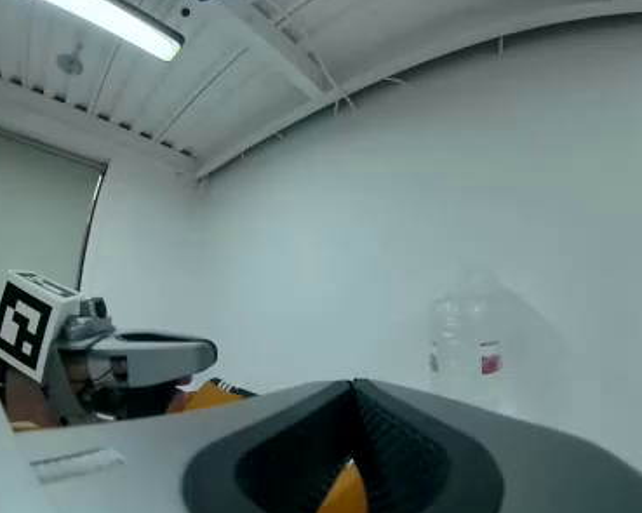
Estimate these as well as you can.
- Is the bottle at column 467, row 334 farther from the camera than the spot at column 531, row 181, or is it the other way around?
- the spot at column 531, row 181
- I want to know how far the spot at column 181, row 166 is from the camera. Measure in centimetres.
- 272.2 centimetres
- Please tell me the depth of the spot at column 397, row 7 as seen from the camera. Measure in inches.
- 42.9 inches
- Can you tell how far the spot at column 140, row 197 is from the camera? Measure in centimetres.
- 240.3 centimetres
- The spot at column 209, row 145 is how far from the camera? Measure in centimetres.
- 260.0 centimetres
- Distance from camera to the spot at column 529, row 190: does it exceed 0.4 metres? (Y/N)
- Y
